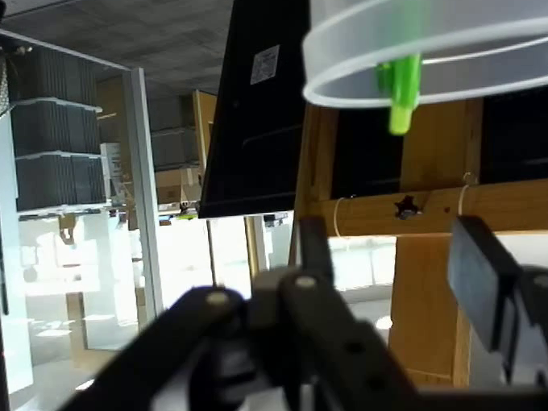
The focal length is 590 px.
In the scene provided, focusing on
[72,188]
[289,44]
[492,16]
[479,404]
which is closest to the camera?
[479,404]

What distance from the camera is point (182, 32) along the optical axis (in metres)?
3.577

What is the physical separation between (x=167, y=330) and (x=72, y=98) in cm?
402.7

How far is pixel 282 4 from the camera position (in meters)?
1.331

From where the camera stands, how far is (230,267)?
531.7 centimetres

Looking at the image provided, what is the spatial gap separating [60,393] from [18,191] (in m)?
1.318

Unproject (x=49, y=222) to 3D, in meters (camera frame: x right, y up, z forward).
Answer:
(-1.461, -0.106, 3.872)

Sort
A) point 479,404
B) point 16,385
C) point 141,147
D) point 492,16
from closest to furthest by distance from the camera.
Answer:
point 479,404
point 492,16
point 16,385
point 141,147

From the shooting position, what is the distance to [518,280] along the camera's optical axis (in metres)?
0.128

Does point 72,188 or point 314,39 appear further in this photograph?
point 72,188

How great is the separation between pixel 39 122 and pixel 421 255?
3.283 meters

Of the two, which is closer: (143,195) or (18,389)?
(18,389)

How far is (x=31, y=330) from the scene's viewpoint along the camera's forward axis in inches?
144.98

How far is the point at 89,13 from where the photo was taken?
10.174 ft

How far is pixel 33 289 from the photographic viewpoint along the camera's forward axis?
146.09 inches

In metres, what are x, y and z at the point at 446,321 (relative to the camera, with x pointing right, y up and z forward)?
(0.224, -0.151, 0.770)

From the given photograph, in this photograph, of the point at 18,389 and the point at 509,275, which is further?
the point at 18,389

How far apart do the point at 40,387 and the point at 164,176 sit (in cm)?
188.8

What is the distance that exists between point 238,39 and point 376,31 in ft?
4.583

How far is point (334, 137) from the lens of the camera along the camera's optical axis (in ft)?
3.423

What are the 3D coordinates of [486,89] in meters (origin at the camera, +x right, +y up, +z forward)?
(0.072, 0.039, 0.200)

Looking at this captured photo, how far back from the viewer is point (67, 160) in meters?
3.780

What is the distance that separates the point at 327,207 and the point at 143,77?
151.47 inches
